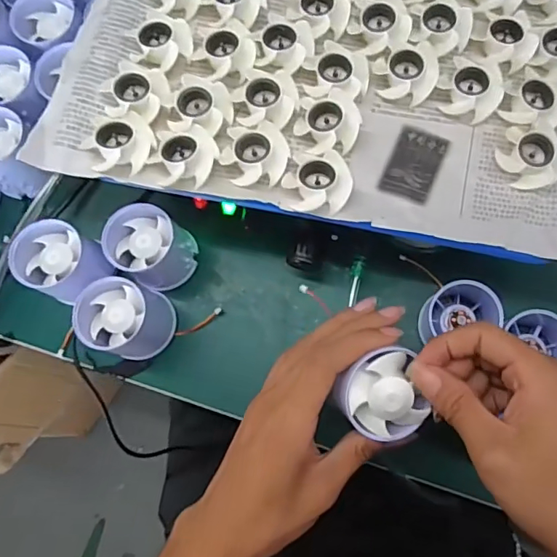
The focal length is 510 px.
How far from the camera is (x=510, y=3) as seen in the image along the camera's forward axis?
13.25 inches

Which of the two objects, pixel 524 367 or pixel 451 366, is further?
pixel 451 366

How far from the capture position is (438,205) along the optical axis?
316mm

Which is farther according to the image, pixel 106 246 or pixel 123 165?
pixel 106 246

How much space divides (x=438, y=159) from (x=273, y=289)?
16.6 centimetres

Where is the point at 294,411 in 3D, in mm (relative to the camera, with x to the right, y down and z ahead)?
(10, 68, 263)

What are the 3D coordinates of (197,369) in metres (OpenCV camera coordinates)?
(-0.061, 0.072, 0.420)

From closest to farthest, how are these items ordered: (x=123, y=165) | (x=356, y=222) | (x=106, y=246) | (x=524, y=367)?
(x=524, y=367), (x=356, y=222), (x=123, y=165), (x=106, y=246)

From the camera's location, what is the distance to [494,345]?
23.9 centimetres

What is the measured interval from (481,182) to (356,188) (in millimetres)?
82

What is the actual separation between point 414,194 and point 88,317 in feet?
0.815

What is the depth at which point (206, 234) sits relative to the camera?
0.444m

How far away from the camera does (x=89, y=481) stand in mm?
2185

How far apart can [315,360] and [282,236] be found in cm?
16.8

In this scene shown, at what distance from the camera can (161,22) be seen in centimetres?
37.0

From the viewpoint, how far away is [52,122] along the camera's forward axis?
37.7cm

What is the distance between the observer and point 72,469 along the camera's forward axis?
2130 millimetres

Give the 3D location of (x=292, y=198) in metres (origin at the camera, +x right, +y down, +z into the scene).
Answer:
(0.011, -0.051, 0.329)

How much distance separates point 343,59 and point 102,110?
16.7 centimetres

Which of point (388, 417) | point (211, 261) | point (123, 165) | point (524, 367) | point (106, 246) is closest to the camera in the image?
point (524, 367)

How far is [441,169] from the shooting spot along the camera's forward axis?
0.324 meters

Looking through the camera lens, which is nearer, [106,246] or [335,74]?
[335,74]

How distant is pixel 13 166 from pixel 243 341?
22.7 centimetres
